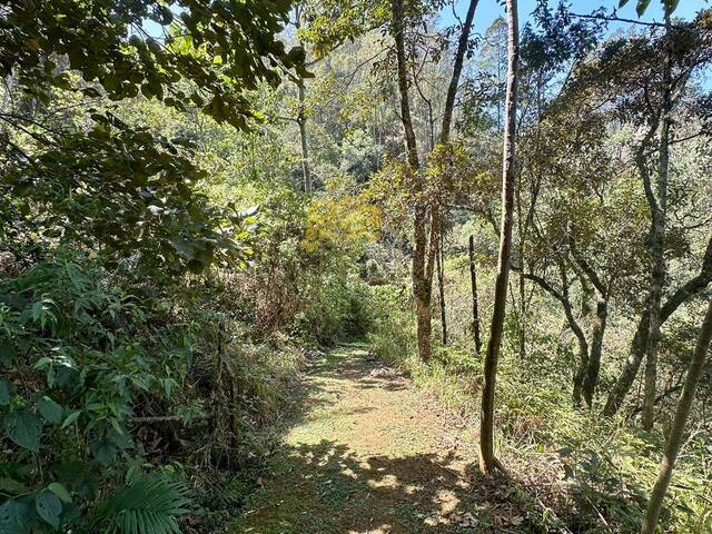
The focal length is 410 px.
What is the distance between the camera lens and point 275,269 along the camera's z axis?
7.54 metres

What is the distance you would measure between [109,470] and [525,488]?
2.60 meters

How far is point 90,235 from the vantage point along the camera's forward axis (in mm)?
1877

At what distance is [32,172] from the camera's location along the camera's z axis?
184 cm

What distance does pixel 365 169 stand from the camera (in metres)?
25.2

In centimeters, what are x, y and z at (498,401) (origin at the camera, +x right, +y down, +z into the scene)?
(135, 127, 386)

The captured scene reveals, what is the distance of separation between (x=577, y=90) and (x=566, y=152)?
2.75 ft

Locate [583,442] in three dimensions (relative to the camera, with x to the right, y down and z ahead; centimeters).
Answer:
(169, 130, 303)

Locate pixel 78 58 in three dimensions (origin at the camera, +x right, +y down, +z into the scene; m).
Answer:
(-1.22, -0.92, 1.80)

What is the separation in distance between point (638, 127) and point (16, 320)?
6.66 m

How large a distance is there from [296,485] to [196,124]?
11747 mm

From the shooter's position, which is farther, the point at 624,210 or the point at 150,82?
the point at 624,210

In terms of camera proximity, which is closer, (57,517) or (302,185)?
(57,517)

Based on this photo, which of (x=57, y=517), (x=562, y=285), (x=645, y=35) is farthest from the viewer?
(x=562, y=285)

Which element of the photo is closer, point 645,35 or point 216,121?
point 216,121

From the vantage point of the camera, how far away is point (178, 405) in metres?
2.36

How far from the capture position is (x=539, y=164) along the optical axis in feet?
17.8

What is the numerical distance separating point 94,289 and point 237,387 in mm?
2506

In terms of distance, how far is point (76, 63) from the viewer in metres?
1.81

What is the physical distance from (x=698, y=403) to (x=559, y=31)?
5379mm

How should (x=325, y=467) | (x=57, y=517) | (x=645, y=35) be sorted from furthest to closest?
(x=645, y=35)
(x=325, y=467)
(x=57, y=517)

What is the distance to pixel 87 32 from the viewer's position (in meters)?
1.81

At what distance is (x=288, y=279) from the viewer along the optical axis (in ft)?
26.2
